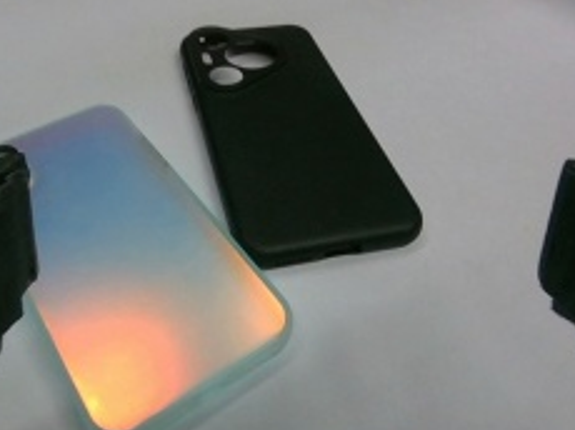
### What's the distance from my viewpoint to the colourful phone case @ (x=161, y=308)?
The estimated depth of the colourful phone case @ (x=161, y=308) from the camera is 194 mm.

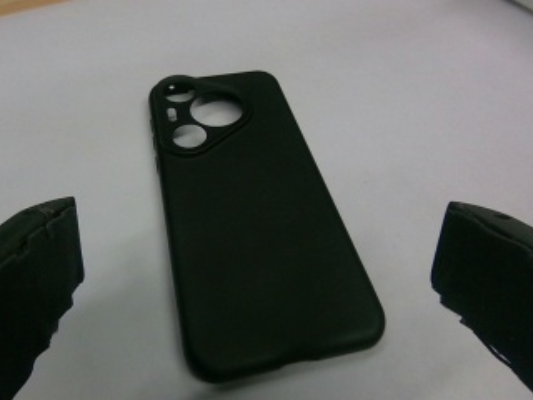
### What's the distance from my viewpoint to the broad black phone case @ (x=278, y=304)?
The estimated depth of the broad black phone case @ (x=278, y=304) from the camera is 139 mm.

